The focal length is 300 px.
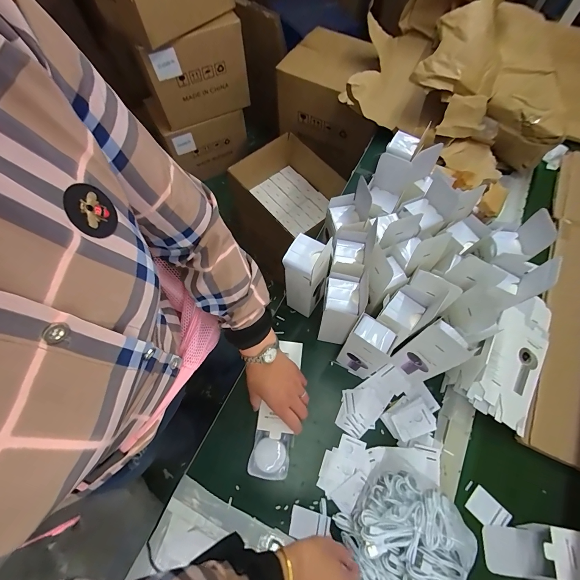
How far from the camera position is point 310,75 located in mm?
1084

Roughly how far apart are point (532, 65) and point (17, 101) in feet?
3.895

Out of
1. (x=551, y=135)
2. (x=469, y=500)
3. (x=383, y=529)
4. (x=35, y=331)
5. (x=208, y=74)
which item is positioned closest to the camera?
(x=35, y=331)

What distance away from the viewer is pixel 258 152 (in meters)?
1.244

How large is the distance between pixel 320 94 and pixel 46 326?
45.52 inches

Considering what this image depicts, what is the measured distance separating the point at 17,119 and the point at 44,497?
0.207 m

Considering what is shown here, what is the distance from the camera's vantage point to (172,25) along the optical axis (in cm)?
115.8

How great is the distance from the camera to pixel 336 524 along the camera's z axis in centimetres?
50.7

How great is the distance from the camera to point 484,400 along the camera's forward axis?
553 millimetres

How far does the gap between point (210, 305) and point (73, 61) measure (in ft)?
0.912

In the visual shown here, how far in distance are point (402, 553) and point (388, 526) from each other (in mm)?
48

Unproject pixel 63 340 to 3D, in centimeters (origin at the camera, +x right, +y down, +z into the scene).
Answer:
(-13.6, 3.0, 18.1)

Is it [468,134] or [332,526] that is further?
[468,134]

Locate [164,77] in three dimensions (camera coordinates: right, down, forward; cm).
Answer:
(-53.9, -91.3, 129.6)

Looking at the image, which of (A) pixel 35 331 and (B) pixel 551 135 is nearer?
(A) pixel 35 331

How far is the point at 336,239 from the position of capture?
568 millimetres

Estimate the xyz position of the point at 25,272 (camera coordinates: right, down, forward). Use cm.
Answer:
(-14.3, -1.0, 16.3)

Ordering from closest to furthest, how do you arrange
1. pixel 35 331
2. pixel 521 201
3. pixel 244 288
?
pixel 35 331
pixel 244 288
pixel 521 201

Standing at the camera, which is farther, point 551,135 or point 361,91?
point 361,91

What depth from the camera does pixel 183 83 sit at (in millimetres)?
1344

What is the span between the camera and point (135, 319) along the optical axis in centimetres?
22.4

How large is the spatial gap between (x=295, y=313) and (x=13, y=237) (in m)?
0.555

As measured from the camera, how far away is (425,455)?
21.67 inches
